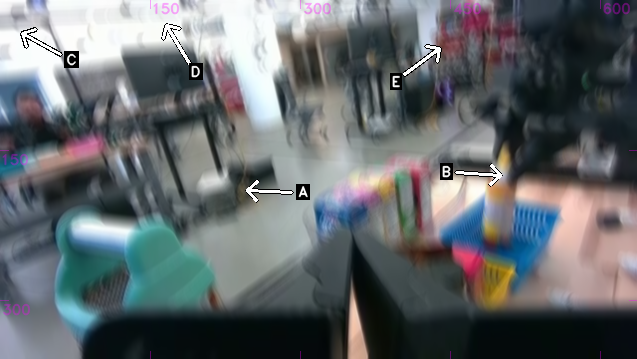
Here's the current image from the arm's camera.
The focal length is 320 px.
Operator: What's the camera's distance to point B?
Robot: It's 0.40m away.
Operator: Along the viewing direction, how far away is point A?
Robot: It's about 2.90m away.
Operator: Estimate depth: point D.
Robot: Around 3.77m.
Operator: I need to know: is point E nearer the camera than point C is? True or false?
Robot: False.
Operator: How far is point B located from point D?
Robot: About 4.36m, straight-line.
